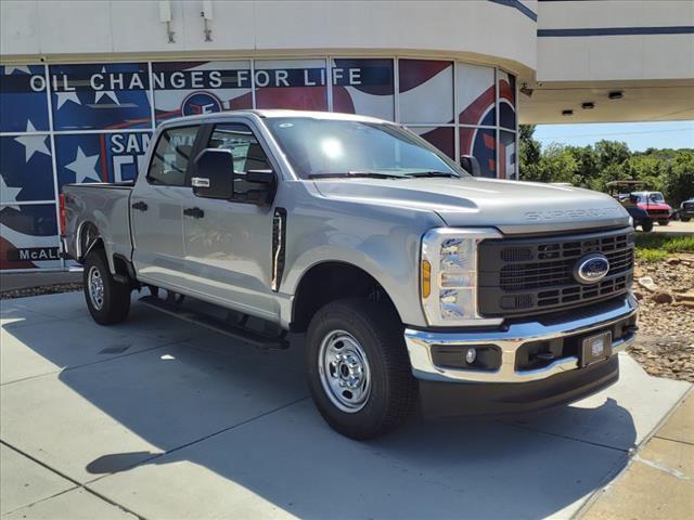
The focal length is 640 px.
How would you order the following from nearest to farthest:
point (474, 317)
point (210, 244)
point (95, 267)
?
1. point (474, 317)
2. point (210, 244)
3. point (95, 267)

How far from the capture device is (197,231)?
5117 mm

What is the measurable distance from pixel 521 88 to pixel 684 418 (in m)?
14.2

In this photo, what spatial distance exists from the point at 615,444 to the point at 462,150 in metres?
10.4

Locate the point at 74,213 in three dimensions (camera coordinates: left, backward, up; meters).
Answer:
(3.13, -7.41, 0.53)

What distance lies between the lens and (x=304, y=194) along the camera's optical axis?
13.6 ft

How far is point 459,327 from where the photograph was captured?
3359 millimetres

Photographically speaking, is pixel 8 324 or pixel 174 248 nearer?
pixel 174 248

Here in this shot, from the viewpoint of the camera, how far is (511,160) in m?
15.5

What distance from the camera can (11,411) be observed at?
4602 mm

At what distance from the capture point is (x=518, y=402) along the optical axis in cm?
345

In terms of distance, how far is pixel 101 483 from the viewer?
3.47 metres

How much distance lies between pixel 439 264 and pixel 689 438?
2.02m

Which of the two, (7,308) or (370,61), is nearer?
(7,308)

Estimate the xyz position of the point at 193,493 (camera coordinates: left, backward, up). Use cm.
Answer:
(80, -336, -122)

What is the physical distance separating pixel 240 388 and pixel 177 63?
9218 mm

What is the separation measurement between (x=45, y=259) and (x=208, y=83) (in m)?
4.67

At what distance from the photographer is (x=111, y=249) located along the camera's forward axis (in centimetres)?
657

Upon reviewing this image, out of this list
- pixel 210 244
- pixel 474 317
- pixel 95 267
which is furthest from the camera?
pixel 95 267

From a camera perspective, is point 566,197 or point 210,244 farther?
point 210,244

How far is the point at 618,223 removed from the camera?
3.96m

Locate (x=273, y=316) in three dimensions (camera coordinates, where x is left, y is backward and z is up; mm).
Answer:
(503, -4426, -391)

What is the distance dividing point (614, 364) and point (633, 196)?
24.5 m
